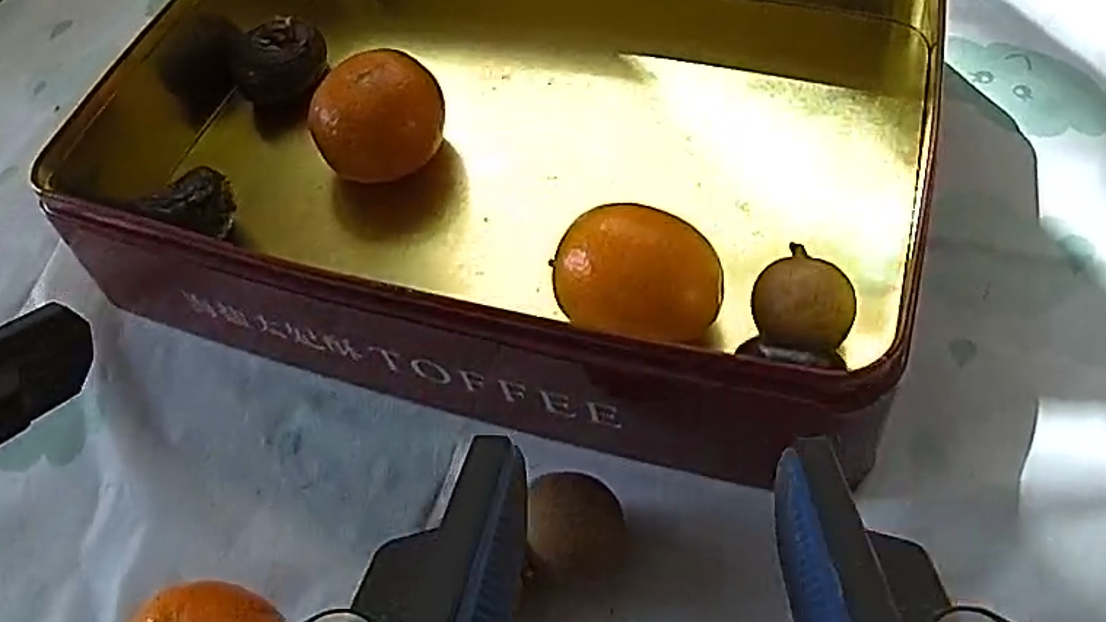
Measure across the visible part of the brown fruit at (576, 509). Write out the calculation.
Actual span ~ 2.0 cm
Endpoints: (576, 472), (576, 570)
Span in pixels = 570 - 472 = 98 px
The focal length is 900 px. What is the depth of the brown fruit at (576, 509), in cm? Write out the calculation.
Depth = focal length * actual span / span in pixels = 900 * 2.0 / 98 = 18.4 cm
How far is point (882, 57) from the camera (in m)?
0.289
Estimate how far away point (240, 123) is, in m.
0.290
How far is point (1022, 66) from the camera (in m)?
0.286
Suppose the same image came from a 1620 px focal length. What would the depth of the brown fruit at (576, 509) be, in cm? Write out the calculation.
Depth = focal length * actual span / span in pixels = 1620 * 2.0 / 98 = 33.1 cm
